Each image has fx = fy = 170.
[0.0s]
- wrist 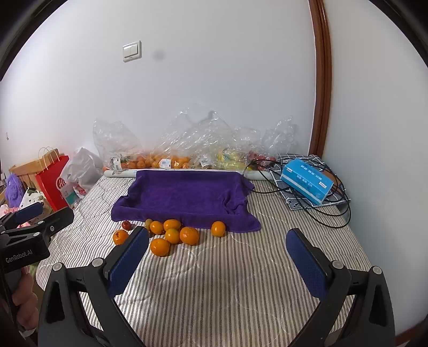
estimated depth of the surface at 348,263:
0.258 m.
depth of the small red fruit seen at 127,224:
0.367 m.
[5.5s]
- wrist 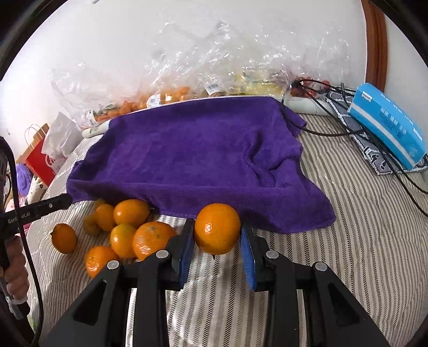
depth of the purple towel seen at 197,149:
0.228 m.
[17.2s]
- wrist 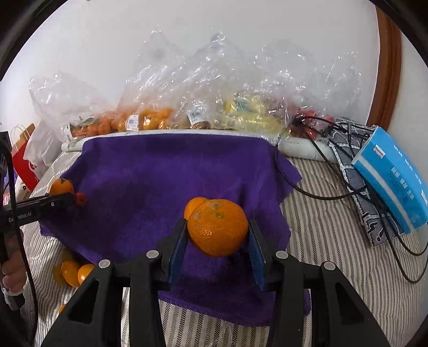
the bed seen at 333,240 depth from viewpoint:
0.145 m.
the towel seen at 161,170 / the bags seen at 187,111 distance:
0.125 m.
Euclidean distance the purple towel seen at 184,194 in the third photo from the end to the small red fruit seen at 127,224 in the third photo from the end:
0.195 m.
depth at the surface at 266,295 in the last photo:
0.108 m.
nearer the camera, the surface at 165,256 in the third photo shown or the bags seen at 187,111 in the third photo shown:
The surface at 165,256 in the third photo shown.
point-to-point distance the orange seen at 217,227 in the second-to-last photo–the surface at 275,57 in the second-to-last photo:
0.337 m.
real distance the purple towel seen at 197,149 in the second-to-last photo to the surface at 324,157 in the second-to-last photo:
0.177 m.
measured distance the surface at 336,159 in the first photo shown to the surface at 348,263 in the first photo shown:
0.424 m.
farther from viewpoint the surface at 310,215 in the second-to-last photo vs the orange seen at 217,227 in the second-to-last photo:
The surface at 310,215 in the second-to-last photo.
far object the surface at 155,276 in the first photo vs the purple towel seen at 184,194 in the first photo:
The purple towel seen at 184,194 in the first photo.
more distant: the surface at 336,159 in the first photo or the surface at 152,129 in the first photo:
The surface at 152,129 in the first photo.
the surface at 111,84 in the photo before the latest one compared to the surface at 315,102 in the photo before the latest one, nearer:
The surface at 315,102 in the photo before the latest one.
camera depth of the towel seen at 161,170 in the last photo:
0.235 m.
